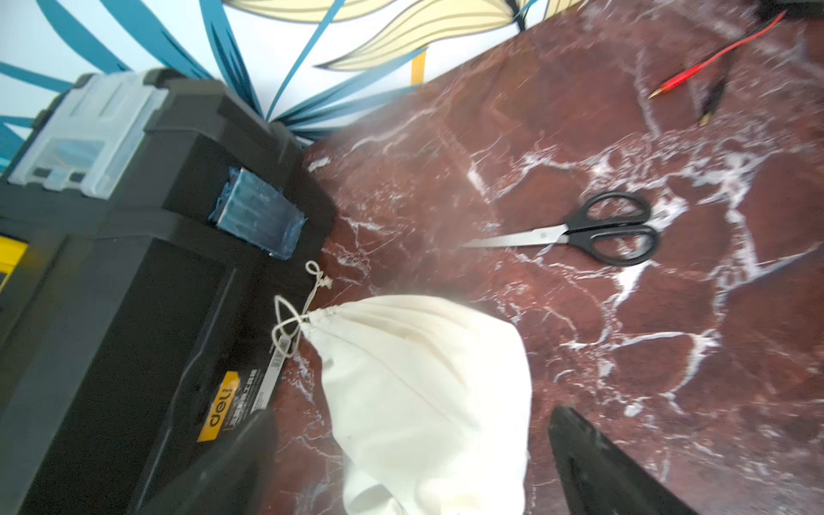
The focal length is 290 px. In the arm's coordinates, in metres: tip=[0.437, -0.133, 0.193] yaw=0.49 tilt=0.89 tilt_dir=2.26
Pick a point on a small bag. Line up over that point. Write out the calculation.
Small bag: at (424, 366)
Where the gripper would land: (445, 404)
Offset right in the picture ≈ -0.011 m
Offset up in the picture ≈ 0.020 m
Picture right, in the arm's axes = (cos(yaw), sin(yaw)) = (cos(0.49), sin(0.49)) = (0.882, 0.471)
Picture up, in the arm's axes = (-sin(yaw), cos(yaw)) = (-0.471, 0.882)
Move = offset right × picture right + offset up × picture up = -0.011 × (0.882, 0.471) + 0.020 × (-0.471, 0.882) = (-0.019, 0.012) m
New position = tip + move = (0.437, -0.133) + (-0.019, 0.012) = (0.418, -0.121) m
Length of the move = √((-0.019)² + 0.012²) = 0.022 m
Lined up already (within 0.02 m)? 0.022 ≥ 0.02, so no
